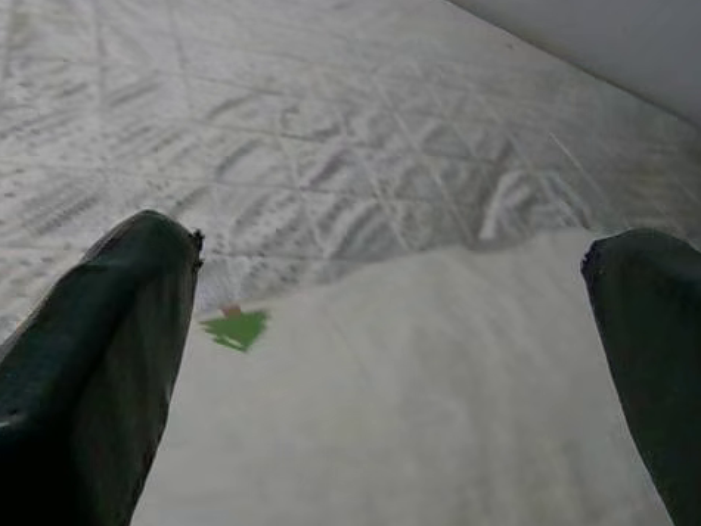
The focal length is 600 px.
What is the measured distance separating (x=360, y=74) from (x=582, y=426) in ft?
2.191

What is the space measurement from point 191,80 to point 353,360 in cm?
51.8

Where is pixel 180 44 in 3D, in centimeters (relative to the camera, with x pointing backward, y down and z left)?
(-75.7, -28.3, 22.0)

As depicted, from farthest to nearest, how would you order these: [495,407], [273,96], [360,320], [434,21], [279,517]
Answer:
[434,21]
[273,96]
[360,320]
[495,407]
[279,517]

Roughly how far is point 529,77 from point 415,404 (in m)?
0.903

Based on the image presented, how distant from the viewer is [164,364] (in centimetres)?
8.5

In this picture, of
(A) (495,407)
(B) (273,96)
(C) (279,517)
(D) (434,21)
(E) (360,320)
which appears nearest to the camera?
(C) (279,517)

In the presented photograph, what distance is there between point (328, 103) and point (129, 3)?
308 millimetres

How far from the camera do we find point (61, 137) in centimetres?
56.8

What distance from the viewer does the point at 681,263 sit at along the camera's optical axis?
0.081 metres

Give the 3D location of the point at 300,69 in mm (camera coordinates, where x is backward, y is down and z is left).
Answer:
(-812, -267, 69)

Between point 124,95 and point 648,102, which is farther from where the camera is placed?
point 648,102

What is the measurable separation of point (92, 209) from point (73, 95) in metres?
0.176

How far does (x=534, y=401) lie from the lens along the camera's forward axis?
1.008 feet

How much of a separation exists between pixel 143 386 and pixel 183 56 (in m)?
0.742

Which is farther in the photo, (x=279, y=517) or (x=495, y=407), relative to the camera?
(x=495, y=407)

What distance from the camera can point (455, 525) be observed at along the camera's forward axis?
0.837 feet

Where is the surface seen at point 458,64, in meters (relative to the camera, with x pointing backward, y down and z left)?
(-0.995, -0.338, -0.183)

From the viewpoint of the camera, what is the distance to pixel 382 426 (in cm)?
28.0

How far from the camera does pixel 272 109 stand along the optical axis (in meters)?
0.719

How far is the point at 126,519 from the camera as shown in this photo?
78mm

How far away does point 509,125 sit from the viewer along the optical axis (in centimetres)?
89.8

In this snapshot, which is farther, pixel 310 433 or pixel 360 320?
pixel 360 320
